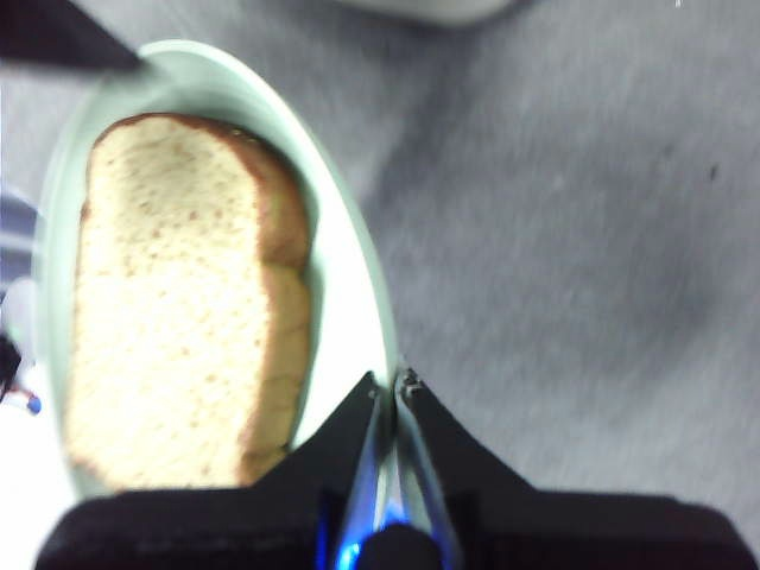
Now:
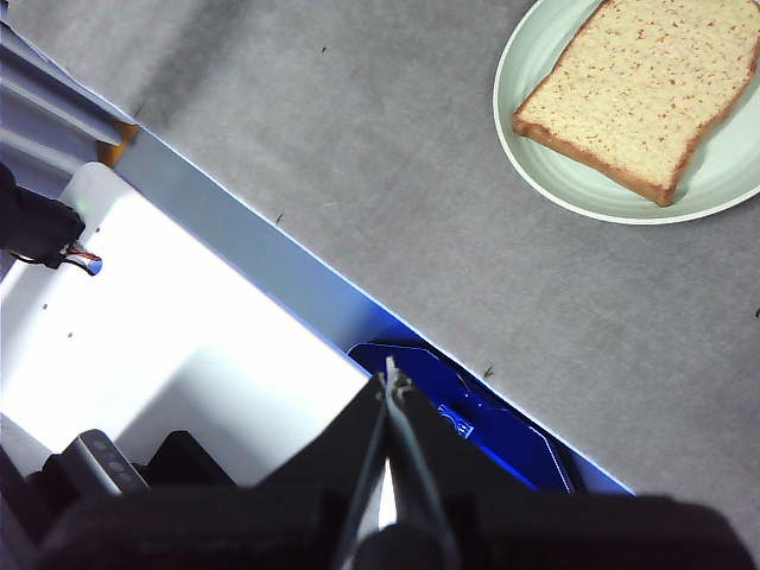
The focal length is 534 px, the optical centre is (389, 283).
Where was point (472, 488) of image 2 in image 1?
on the gripper
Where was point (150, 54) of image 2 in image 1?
hidden
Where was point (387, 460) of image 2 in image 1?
on the gripper
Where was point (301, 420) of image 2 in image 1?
out of view
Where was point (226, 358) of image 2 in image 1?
hidden
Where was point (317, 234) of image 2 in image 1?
hidden
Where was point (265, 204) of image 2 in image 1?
hidden
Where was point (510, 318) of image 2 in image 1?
hidden
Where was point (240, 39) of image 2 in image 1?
hidden
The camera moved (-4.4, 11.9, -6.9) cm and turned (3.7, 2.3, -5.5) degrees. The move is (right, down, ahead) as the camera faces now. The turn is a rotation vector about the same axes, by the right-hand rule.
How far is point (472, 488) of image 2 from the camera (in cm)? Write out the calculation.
Match in image 1: it moves with the camera, so can't triangulate
Estimated depth ≈ 8.0 cm
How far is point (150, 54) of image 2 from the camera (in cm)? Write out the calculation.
Match in image 1: hidden, so can't triangulate
Estimated depth ≈ 55.6 cm
